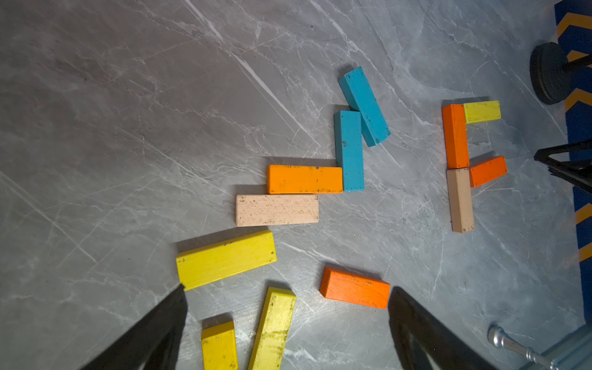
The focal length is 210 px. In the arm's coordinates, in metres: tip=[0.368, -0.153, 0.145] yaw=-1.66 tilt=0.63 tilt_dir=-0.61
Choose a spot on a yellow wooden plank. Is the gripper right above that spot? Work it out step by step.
Yellow wooden plank: pixel (219, 339)
Going straight down, the gripper lands at: (250, 246)
Gap right in the picture ≈ -0.027 m
Gap up in the picture ≈ -0.077 m
Picture right, in the arm's axes = (cos(yaw), sin(yaw)) = (cos(-1.66), sin(-1.66)) = (-0.089, -0.996)
Picture up, in the arm's axes = (-sin(yaw), cos(yaw)) = (0.996, -0.089)
Move = gap right · picture right + gap up · picture up = -0.027 · (-0.089, -0.996) + (-0.077) · (0.996, -0.089) = (-0.074, 0.034) m
Target = tip + move = (0.368, -0.153) + (-0.074, 0.034) = (0.294, -0.119) m
Length of the move = √((-0.074)² + 0.034²) = 0.081 m
Lined up (within 0.02 m)? 0.081 ≥ 0.02, so no
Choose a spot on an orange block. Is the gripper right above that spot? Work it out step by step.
Orange block: pixel (346, 287)
Going straight down, the gripper lands at: (250, 246)
Gap right in the picture ≈ 0.109 m
Gap up in the picture ≈ -0.051 m
Picture right, in the arm's axes = (cos(yaw), sin(yaw)) = (cos(-1.66), sin(-1.66)) = (-0.089, -0.996)
Picture up, in the arm's axes = (-sin(yaw), cos(yaw)) = (0.996, -0.089)
Move = gap right · picture right + gap up · picture up = 0.109 · (-0.089, -0.996) + (-0.051) · (0.996, -0.089) = (-0.060, -0.104) m
Target = tip + move = (0.368, -0.153) + (-0.060, -0.104) = (0.308, -0.257) m
Length of the move = √((-0.060)² + (-0.104)²) = 0.120 m
Lined up (within 0.02 m)? 0.120 ≥ 0.02, so no
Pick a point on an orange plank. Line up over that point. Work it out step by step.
Orange plank: pixel (486, 171)
Going straight down, the gripper lands at: (250, 246)
Gap right in the picture ≈ 0.365 m
Gap up in the picture ≈ 0.080 m
Picture right, in the arm's axes = (cos(yaw), sin(yaw)) = (cos(-1.66), sin(-1.66)) = (-0.089, -0.996)
Picture up, in the arm's axes = (-sin(yaw), cos(yaw)) = (0.996, -0.089)
Move = gap right · picture right + gap up · picture up = 0.365 · (-0.089, -0.996) + 0.080 · (0.996, -0.089) = (0.047, -0.371) m
Target = tip + move = (0.368, -0.153) + (0.047, -0.371) = (0.415, -0.524) m
Length of the move = √(0.047² + (-0.371)²) = 0.374 m
Lined up before moving (within 0.02 m)? 0.374 ≥ 0.02, so no
